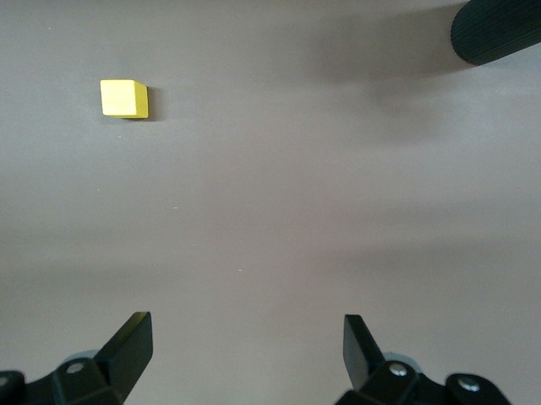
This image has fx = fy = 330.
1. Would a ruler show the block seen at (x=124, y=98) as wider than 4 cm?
Yep
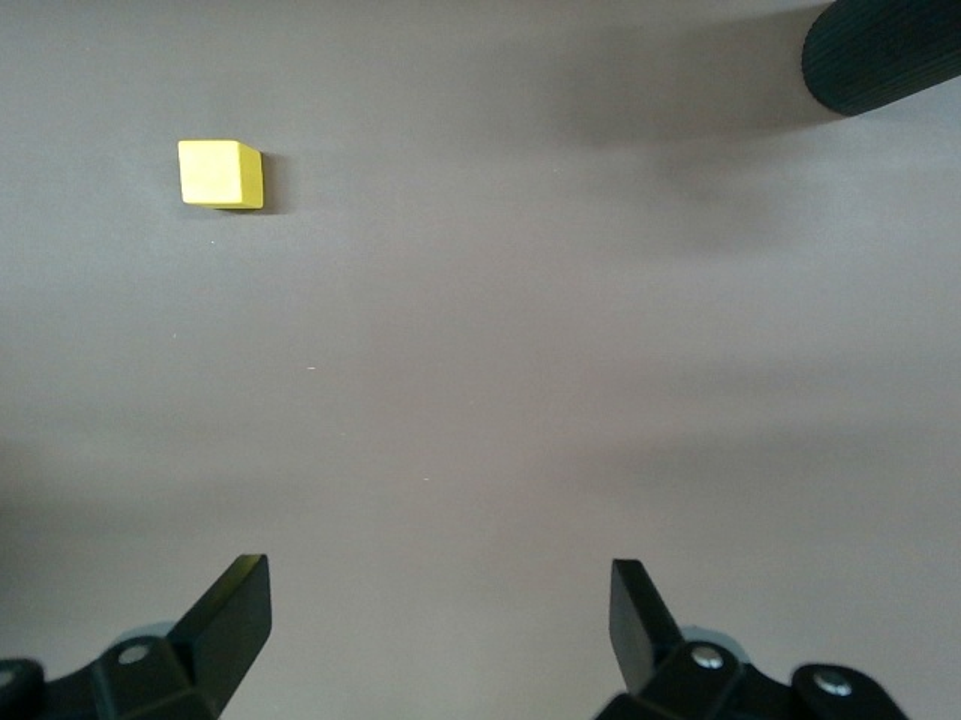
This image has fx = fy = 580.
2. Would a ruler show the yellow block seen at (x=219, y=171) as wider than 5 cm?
Yep
